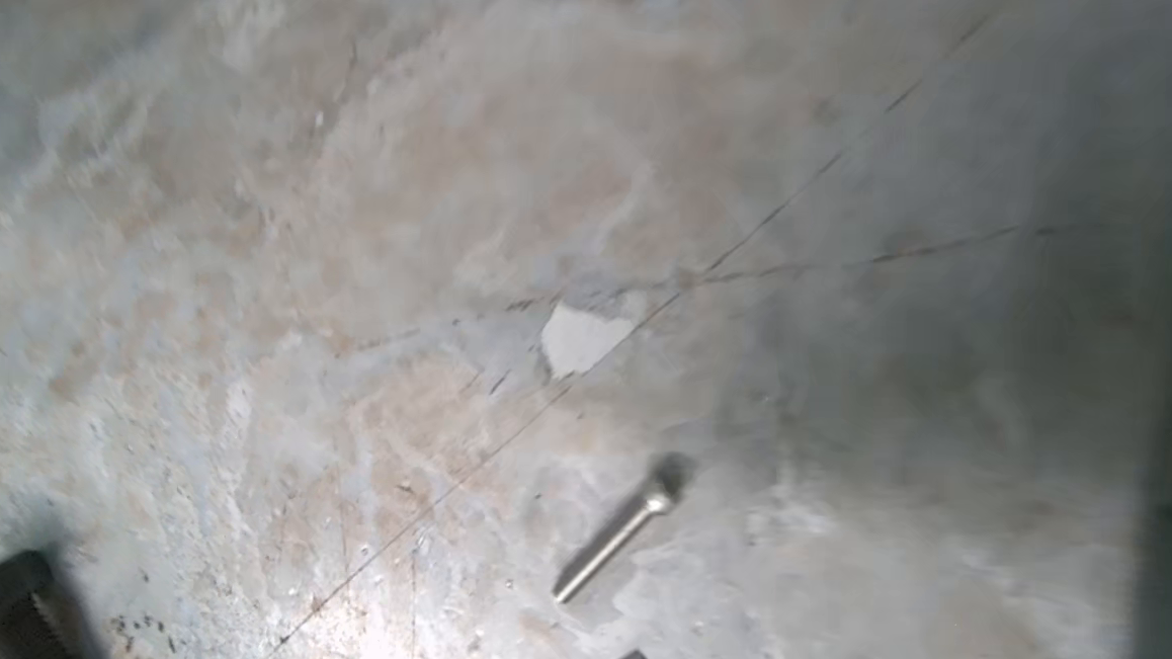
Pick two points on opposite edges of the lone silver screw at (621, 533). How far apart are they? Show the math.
Physical size ≈ 4.2 cm
Endpoints: (560, 604), (687, 458)
Apparent size = sqrt((687 - 560)^2 + (604 - 458)^2) = 194 px
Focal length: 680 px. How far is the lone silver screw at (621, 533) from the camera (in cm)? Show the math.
Distance from the camera = focal length * physical size / apparent size = 680 * 4.2 / 194 = 14.7 cm
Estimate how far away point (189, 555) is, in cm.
17.2
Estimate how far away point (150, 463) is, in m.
0.17
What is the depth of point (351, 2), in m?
0.16
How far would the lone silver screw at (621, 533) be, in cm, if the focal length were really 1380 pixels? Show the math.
Distance from the camera = focal length * physical size / apparent size = 1380 * 4.2 / 194 = 29.9 cm
